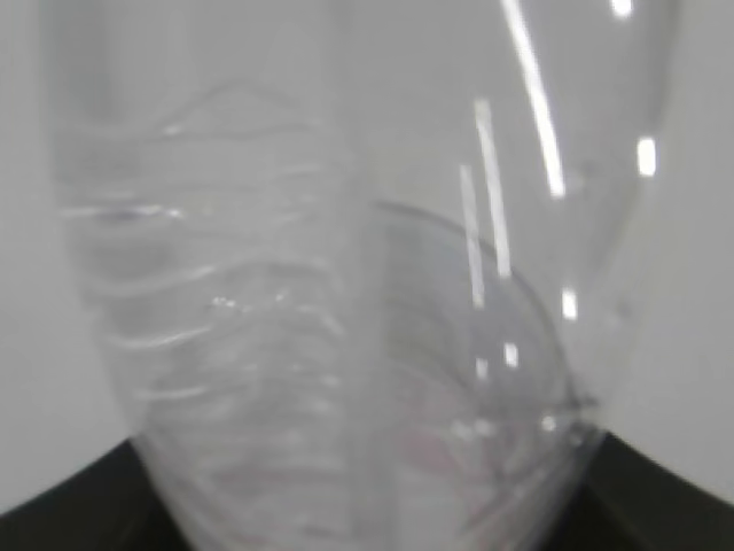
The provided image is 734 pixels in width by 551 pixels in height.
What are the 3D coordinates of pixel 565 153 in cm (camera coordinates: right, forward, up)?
(9.5, 27.4, 4.9)

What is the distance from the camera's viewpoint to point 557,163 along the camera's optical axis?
0.273 metres

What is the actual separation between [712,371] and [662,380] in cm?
2.0

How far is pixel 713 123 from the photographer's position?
0.848 feet

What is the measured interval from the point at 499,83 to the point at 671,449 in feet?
0.597

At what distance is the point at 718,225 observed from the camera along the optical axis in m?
0.250

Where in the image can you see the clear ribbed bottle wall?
[344,286]

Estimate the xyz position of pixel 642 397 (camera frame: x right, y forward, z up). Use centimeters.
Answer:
(11.7, 24.2, -6.1)

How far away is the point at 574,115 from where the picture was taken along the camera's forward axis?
276 mm

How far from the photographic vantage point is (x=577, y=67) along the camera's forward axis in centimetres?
27.8

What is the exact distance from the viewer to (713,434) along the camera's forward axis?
23.1 cm

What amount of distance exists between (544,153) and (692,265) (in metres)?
0.082

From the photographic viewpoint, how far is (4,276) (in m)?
0.273

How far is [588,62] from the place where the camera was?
277 mm
